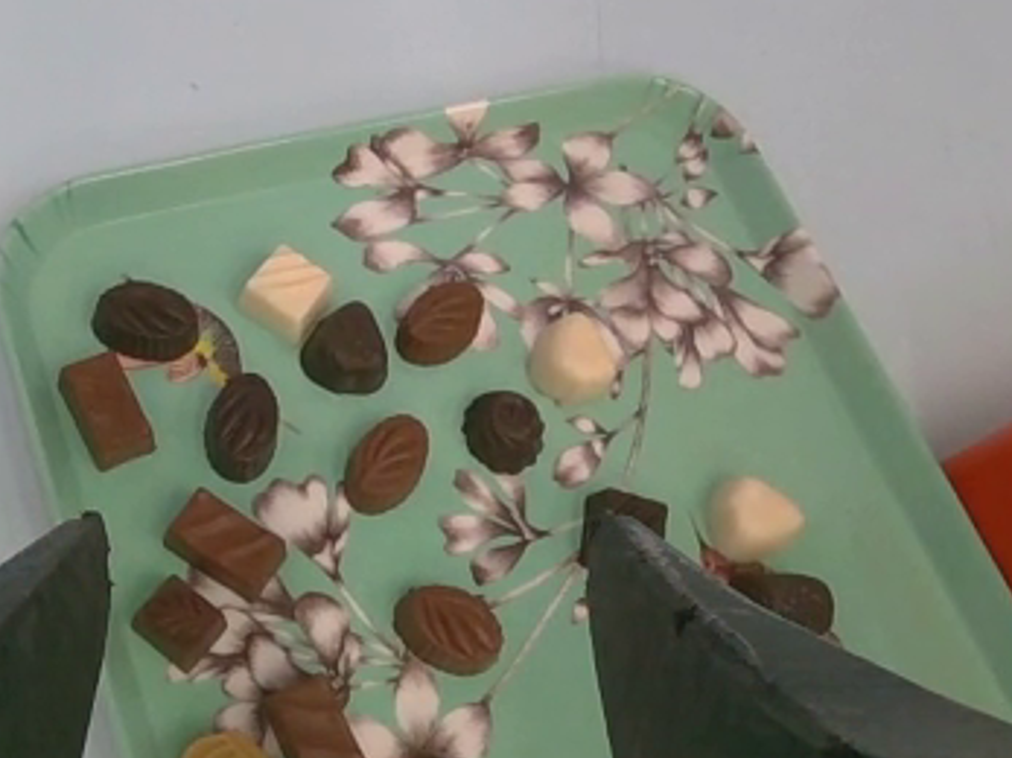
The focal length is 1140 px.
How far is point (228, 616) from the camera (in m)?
0.359
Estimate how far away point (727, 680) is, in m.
0.092
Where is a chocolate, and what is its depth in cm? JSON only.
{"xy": [228, 546], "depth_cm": 35.7}
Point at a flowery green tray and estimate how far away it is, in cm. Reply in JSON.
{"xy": [619, 202], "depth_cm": 45.9}
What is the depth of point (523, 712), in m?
0.364
